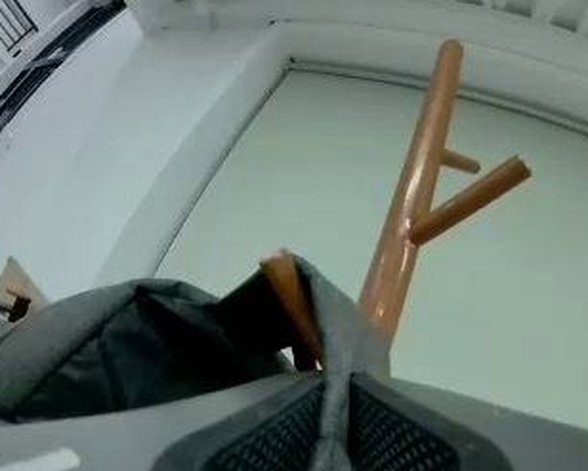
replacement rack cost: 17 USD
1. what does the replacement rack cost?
The replacement rack costs 17 USD.
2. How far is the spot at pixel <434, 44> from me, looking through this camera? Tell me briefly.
Estimated at 105.2 cm.
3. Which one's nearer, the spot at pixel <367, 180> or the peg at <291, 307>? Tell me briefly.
the peg at <291, 307>
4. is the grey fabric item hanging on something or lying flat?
It's hanging on one of the pegs of the brown stand.
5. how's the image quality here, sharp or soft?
A bit soft and grainy
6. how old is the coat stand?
Can't tell its age from the photo.
